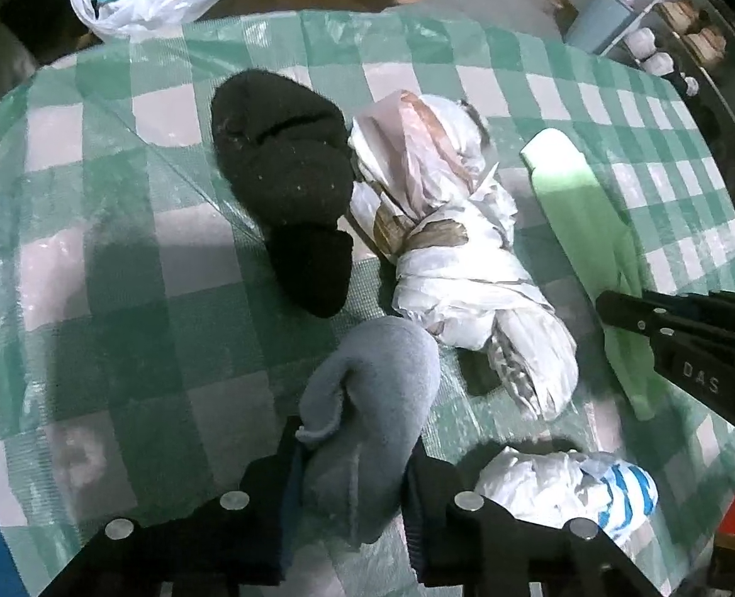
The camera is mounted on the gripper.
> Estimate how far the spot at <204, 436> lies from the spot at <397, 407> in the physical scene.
7.1 cm
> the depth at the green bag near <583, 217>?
21.0 cm
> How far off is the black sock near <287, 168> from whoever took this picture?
12.5 cm
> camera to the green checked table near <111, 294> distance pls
11.7 cm
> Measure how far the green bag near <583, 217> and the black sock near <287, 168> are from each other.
18.3 cm
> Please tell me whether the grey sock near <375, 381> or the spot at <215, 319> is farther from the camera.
the spot at <215, 319>
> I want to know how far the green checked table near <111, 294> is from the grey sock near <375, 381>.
9.9 cm
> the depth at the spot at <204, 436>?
11.9 cm
